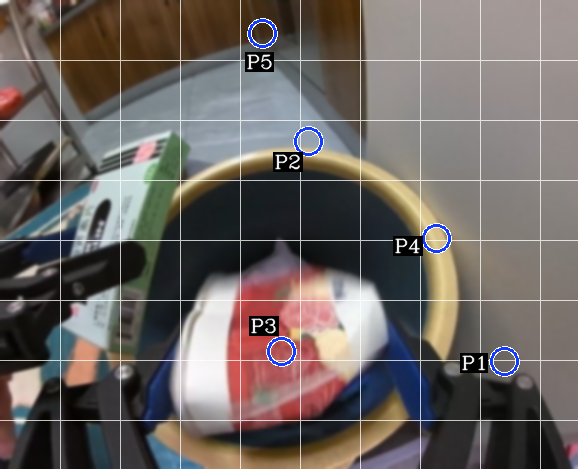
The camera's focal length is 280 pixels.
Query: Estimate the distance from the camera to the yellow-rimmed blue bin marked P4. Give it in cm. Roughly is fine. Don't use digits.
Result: sixteen centimetres
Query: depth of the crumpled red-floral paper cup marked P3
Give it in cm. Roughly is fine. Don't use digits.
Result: nine centimetres
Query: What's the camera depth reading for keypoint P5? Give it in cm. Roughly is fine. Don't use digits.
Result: one hundred thirteen centimetres
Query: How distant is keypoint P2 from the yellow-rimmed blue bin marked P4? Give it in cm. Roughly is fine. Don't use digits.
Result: sixty centimetres
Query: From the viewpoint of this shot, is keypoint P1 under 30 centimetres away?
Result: yes
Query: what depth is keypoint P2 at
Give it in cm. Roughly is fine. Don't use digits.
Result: seventy-one centimetres
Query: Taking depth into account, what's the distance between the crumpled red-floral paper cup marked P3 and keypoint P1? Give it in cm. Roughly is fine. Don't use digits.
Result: fifteen centimetres
